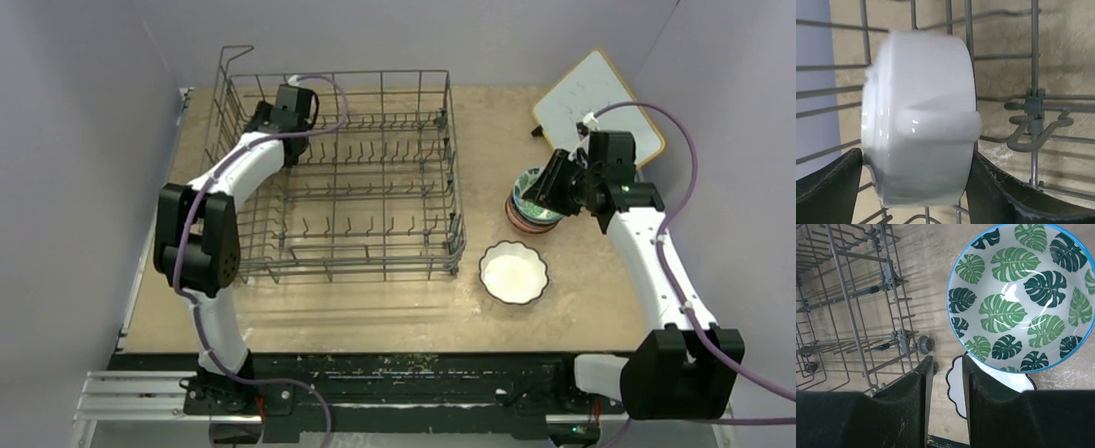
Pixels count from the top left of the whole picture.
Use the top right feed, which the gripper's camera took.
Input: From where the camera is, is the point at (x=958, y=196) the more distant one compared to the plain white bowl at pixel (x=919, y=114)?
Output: yep
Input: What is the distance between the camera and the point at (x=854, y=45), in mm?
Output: 335 millimeters
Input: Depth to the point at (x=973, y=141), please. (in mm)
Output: 119 millimeters
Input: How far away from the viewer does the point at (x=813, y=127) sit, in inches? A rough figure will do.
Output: 15 inches
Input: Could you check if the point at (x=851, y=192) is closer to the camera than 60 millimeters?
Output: nope
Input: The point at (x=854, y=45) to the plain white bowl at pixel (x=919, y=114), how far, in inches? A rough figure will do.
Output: 11 inches
